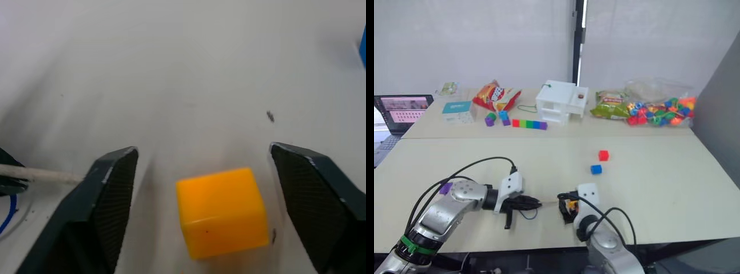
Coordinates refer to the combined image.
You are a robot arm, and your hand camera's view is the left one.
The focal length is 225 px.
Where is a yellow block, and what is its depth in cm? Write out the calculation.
Pixel: (222, 209)
Edge pixels: (180, 222), (264, 205)
Size in pixels = √((264 − 180)² + (222 − 205)²) = 86 px
Physical size ≈ 3.2 cm
Distance = focal length × physical size ÷ size in pixels = 225 × 3.2 ÷ 86 = 8.4 cm
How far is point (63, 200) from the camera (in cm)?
6.1
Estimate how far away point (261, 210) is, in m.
0.080
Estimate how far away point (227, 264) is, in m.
0.091
